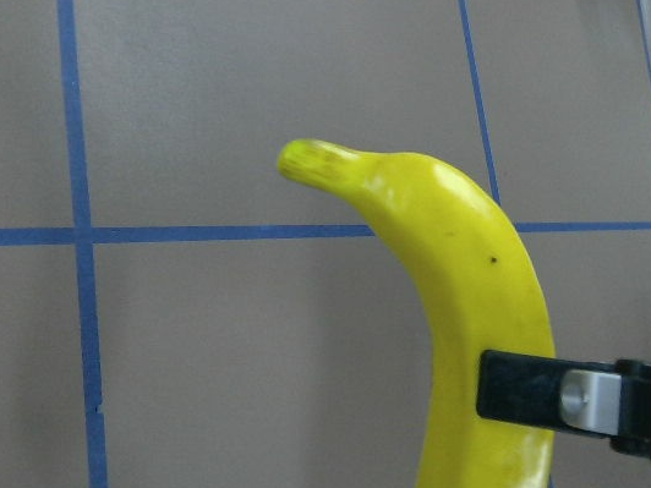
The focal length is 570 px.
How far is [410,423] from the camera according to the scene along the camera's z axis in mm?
454

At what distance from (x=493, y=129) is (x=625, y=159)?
0.843 ft

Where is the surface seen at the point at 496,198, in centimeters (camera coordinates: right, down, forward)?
(16.9, -4.5, 57.1)

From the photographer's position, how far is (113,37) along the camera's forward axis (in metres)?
0.373

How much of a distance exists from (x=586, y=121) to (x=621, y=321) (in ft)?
0.790

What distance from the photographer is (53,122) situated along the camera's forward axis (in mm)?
340

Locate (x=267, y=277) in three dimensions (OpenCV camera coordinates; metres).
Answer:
(-0.042, 0.024, 0.406)

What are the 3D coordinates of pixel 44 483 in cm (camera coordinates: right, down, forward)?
(-15.2, 13.0, 30.2)

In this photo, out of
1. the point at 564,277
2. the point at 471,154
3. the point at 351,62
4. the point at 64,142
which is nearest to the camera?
the point at 64,142

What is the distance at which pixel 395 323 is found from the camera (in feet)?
1.530

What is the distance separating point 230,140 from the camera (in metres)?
0.410

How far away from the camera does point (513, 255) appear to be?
0.217m

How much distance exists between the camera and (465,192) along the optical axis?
21.8cm

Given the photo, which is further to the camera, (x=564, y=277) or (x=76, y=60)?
(x=564, y=277)

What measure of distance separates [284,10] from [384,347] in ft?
0.935

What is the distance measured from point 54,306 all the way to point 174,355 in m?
0.078

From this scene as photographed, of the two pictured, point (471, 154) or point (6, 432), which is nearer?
point (6, 432)

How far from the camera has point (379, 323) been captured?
1.497ft

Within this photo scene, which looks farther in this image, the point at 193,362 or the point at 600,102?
the point at 600,102

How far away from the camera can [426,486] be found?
214mm

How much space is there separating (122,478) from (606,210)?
23.74 inches

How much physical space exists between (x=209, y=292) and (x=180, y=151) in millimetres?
99

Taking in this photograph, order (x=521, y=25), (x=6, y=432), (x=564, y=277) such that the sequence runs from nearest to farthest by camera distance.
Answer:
(x=6, y=432) < (x=564, y=277) < (x=521, y=25)
